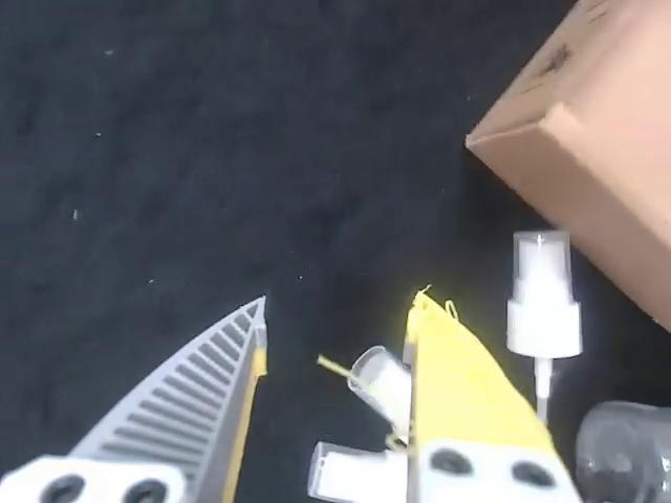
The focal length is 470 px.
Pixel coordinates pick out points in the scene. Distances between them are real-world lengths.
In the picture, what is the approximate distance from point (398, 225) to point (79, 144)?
5.58 inches

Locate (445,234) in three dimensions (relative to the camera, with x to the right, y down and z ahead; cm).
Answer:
(5.0, -0.7, 21.7)

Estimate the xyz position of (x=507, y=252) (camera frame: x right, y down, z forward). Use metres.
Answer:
(0.079, 0.001, 0.216)

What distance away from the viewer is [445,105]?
0.215m

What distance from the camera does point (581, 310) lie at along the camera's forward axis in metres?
0.215

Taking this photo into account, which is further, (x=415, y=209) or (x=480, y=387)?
(x=415, y=209)

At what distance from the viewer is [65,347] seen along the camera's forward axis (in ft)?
0.639

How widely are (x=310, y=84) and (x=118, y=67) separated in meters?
0.083

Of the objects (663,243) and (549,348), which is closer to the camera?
(663,243)

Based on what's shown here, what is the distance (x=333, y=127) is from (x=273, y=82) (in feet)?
0.111

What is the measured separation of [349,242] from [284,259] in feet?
0.098

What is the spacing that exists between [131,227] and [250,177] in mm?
53

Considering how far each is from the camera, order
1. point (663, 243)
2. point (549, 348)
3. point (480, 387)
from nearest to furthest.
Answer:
1. point (480, 387)
2. point (663, 243)
3. point (549, 348)

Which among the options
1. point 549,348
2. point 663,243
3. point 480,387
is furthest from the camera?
point 549,348

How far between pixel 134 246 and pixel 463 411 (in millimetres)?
154

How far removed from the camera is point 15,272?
196mm

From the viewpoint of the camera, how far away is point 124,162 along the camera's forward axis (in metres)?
0.201

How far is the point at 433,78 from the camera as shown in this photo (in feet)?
0.708

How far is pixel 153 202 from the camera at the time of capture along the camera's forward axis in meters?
0.200

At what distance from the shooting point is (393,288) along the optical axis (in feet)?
0.705

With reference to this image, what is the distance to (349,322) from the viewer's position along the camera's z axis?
211mm

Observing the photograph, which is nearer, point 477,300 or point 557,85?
point 557,85

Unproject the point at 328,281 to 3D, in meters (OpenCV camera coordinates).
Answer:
(-0.003, 0.014, 0.209)
